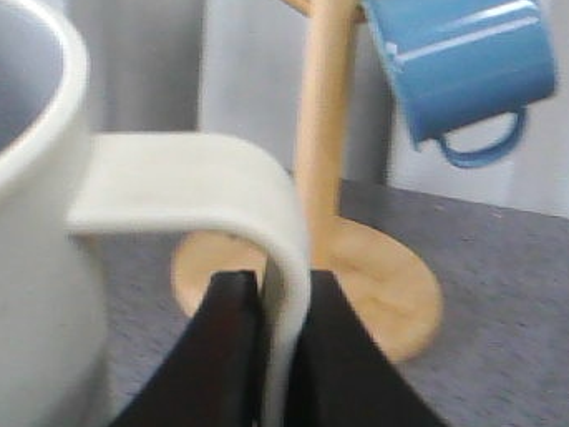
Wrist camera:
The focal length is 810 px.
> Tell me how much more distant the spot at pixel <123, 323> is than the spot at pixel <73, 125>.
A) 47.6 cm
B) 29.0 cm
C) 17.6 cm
B) 29.0 cm
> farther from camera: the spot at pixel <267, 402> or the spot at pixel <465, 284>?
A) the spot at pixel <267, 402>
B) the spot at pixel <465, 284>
B) the spot at pixel <465, 284>
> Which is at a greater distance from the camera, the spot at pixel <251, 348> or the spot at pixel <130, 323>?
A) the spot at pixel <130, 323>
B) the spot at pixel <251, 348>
A) the spot at pixel <130, 323>
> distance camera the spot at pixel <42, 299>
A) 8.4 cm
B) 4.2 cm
A) 8.4 cm
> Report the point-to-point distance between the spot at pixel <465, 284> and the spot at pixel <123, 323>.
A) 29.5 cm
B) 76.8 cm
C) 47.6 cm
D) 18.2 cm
D) 18.2 cm
